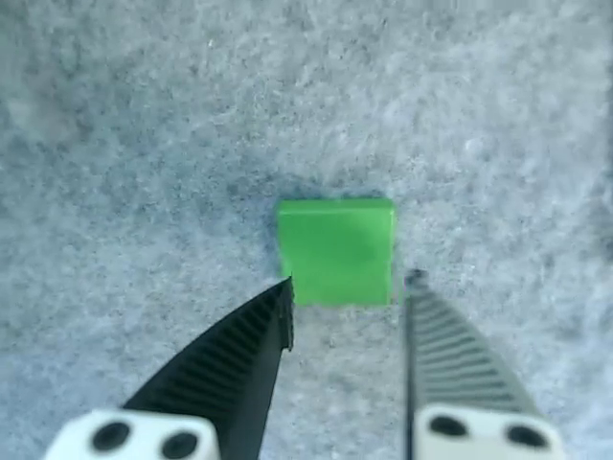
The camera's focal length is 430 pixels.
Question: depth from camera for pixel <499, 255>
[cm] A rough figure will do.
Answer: Depth: 14 cm.

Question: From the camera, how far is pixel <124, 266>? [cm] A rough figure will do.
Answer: It's 15 cm away.

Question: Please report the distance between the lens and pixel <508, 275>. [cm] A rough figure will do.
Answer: Looks like 15 cm.

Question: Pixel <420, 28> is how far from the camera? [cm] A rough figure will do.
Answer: 11 cm.

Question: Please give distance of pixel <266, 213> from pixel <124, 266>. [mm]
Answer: Straight line: 55 mm.

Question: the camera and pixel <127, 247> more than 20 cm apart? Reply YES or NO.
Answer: NO.

